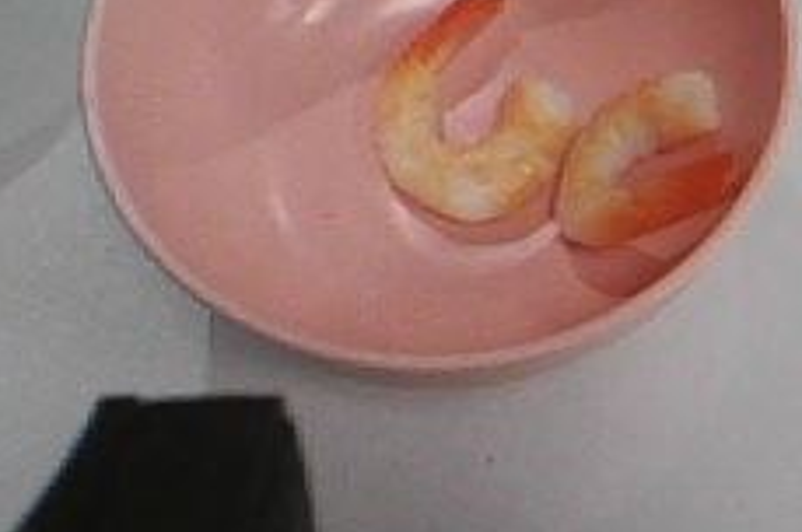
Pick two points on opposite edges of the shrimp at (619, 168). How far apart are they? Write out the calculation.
Physical size ≈ 3.7 cm
Edge pixels: (557, 194), (716, 128)
Apparent size = √((716 − 557)² + (194 − 128)²) = 172 px
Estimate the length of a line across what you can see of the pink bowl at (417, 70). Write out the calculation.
Physical size ≈ 13.3 cm
Edge pixels: (85, 70), (793, 70)
Apparent size = 793 − 85 = 708 px
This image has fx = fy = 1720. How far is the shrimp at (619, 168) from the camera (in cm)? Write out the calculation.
Depth = focal length × physical size ÷ apparent size = 1720 × 3.7 ÷ 172 = 37.0 cm
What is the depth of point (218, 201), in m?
0.35
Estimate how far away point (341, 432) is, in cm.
35.2
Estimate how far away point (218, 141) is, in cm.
35.5
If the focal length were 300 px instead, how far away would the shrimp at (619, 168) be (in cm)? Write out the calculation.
Depth = focal length × physical size ÷ apparent size = 300 × 3.7 ÷ 172 = 6.5 cm
